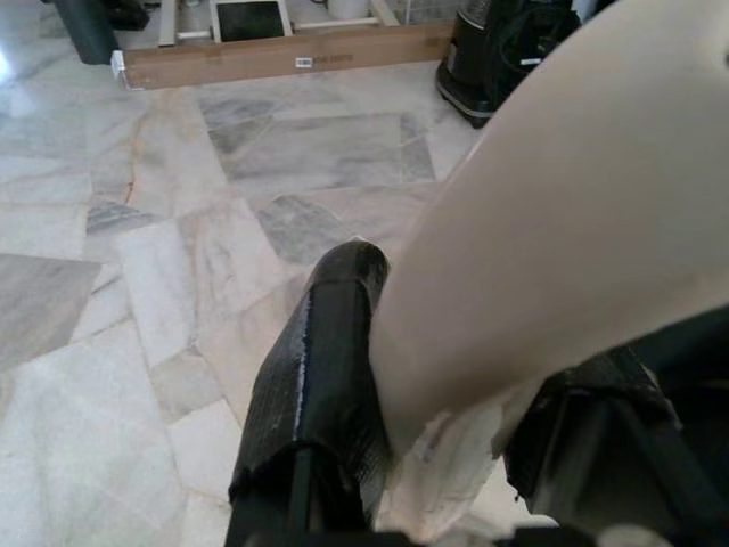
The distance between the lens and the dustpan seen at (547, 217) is 7.3cm.
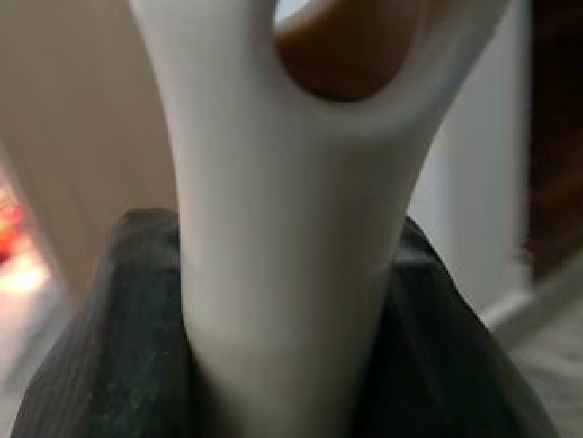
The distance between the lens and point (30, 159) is 92.3cm.
